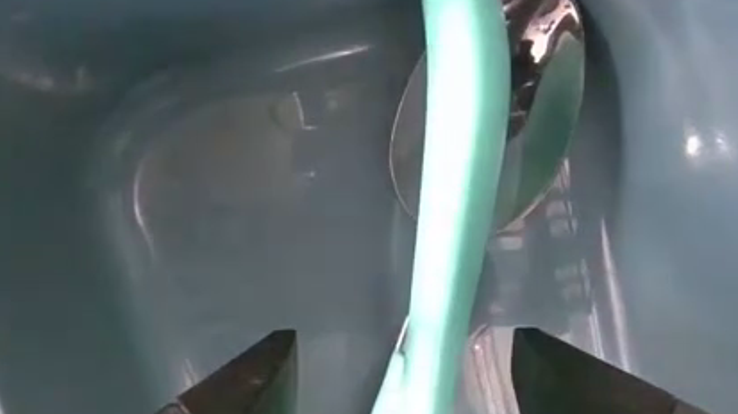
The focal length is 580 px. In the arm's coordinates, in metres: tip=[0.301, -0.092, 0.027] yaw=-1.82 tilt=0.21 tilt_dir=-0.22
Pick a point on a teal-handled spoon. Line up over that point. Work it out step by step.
Teal-handled spoon: pixel (452, 236)
Where the gripper would land: (410, 353)
Error right in the picture ≈ 0.008 m
Error up in the picture ≈ 0.023 m
Picture right, in the arm's axes = (cos(yaw), sin(yaw)) = (cos(-1.82), sin(-1.82)) = (-0.247, -0.969)
Picture up, in the arm's axes = (-sin(yaw), cos(yaw)) = (0.969, -0.247)
Move = error right × picture right + error up × picture up = 0.008 × (-0.247, -0.969) + 0.023 × (0.969, -0.247) = (0.020, -0.013) m
Target = tip + move = (0.301, -0.092) + (0.020, -0.013) = (0.321, -0.105) m
Distance to move = √(0.020² + (-0.013)²) = 0.024 m
Lined up already (within 0.02 m)? 0.024 ≥ 0.02, so no
